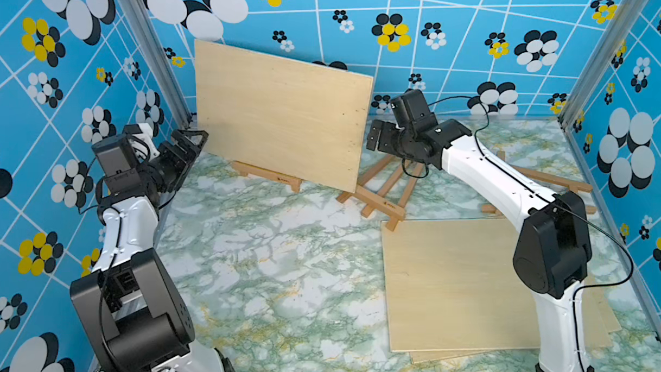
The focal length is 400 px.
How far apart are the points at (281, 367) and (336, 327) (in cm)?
13.2
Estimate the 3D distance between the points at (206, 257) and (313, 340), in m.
0.32
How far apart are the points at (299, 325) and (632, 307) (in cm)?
72.2
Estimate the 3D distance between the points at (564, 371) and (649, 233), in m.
0.50
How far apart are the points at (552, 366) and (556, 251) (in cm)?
24.2
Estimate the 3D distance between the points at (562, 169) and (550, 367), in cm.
60.9
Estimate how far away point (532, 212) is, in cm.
54.0
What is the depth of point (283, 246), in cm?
96.3
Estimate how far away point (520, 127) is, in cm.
120.0
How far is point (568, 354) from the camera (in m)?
0.61
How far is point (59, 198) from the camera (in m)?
0.75
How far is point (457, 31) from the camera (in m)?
1.05
